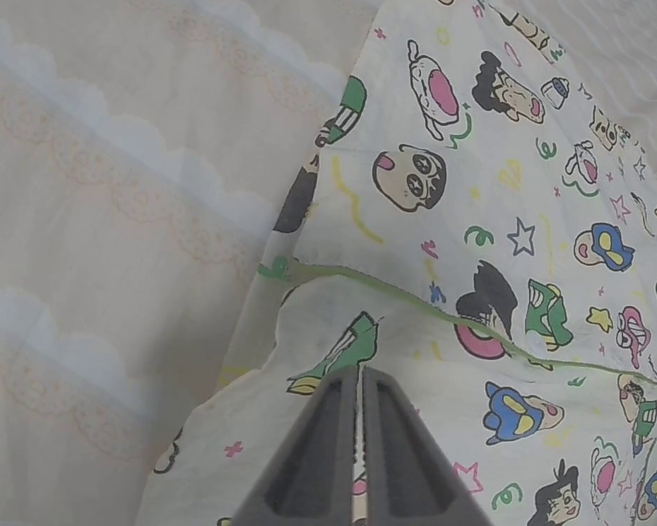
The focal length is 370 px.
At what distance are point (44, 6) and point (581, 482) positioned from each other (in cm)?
39.6

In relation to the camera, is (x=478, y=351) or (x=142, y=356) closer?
(x=142, y=356)

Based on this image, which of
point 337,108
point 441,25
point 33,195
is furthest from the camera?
point 441,25

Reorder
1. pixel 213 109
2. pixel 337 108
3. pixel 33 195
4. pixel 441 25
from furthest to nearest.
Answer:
pixel 441 25
pixel 337 108
pixel 213 109
pixel 33 195

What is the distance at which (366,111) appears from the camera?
0.544 ft

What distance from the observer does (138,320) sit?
12.5 cm

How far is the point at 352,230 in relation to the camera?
5.60 inches

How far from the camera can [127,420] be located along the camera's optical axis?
0.120 metres

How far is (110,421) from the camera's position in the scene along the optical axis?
0.386 ft

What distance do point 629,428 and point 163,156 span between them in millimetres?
355

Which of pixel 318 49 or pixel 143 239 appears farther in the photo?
pixel 318 49

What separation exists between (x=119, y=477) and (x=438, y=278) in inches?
5.61

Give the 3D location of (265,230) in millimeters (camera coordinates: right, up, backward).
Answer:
(-25, 13, -147)

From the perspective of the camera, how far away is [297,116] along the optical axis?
157mm

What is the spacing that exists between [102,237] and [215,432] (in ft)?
0.254

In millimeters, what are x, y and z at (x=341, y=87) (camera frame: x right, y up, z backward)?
(6, 85, -166)

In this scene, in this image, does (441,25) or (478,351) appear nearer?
(478,351)

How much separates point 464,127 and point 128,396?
20.6 cm

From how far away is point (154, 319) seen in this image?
128mm

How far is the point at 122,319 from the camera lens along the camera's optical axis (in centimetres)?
12.3

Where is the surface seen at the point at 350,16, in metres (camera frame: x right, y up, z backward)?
(0.011, 0.135, -0.174)

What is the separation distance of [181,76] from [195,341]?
0.351 feet

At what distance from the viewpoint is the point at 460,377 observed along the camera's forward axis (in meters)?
0.169
